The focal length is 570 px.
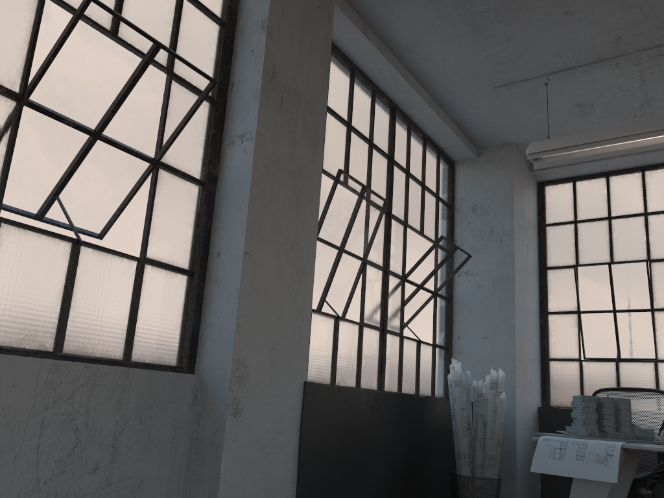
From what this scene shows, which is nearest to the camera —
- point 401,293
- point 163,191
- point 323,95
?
point 163,191

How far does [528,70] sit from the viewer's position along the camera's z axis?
4203 mm

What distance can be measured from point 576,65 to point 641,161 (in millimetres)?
1708

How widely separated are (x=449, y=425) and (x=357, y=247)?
5.21 ft

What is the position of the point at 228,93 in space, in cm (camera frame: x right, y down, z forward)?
(-53, -89, 297)

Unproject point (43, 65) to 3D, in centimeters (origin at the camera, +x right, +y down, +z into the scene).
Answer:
(-104, -72, 206)

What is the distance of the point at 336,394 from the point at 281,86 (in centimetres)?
167

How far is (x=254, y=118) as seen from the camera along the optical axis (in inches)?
111

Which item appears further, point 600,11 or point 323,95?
point 600,11

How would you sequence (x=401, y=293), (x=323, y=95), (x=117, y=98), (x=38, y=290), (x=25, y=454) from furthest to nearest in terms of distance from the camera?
(x=401, y=293)
(x=323, y=95)
(x=117, y=98)
(x=38, y=290)
(x=25, y=454)

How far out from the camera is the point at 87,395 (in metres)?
2.14

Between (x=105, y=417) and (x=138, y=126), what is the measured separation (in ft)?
3.90

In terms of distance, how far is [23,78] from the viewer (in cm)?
211

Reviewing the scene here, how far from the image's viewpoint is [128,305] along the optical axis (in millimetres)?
2407

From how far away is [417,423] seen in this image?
12.9 ft

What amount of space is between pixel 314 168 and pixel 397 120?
1764mm

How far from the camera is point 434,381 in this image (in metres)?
4.86

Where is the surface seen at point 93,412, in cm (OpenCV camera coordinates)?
(-89, 55, 215)

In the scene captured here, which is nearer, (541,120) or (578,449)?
(578,449)

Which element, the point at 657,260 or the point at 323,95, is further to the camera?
the point at 657,260

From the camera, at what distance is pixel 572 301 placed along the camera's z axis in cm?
552

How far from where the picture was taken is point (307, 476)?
2878 mm

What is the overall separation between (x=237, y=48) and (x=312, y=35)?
49 cm
